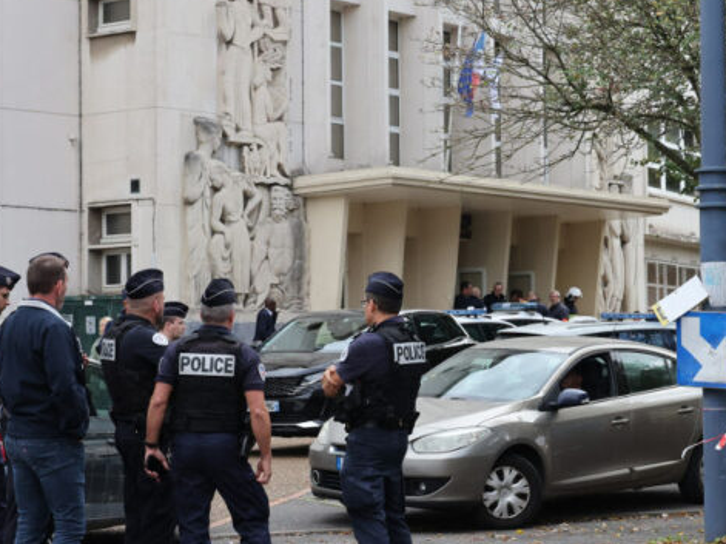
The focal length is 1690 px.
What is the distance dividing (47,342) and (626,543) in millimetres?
5430

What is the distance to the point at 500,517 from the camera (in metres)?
13.6

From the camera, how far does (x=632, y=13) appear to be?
70.5 ft

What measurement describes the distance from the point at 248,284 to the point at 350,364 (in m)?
21.6

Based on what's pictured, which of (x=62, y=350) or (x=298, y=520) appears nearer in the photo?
(x=62, y=350)

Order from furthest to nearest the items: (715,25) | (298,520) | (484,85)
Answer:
(484,85), (298,520), (715,25)

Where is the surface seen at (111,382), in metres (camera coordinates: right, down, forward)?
(-1.43, 0.63, 9.60)

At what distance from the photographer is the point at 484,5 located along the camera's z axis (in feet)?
74.4

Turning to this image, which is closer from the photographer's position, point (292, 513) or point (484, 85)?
point (292, 513)

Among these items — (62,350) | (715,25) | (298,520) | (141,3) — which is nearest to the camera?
(62,350)

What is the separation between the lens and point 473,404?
14.1 meters

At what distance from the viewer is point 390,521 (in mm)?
9346

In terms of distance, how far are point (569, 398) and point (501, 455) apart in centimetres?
78

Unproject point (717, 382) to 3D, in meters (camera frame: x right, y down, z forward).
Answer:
(2.49, 0.78, 11.86)

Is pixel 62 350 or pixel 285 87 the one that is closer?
pixel 62 350

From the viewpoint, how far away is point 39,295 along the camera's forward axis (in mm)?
8789

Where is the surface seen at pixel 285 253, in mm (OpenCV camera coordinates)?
(-1450, -348, 31754)

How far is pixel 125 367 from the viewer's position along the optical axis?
31.1ft

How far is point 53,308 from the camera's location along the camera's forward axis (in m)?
8.83

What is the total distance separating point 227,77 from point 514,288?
1196cm

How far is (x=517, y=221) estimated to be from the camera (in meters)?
39.8

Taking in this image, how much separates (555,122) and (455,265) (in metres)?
13.9

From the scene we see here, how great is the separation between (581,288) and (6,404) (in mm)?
32908
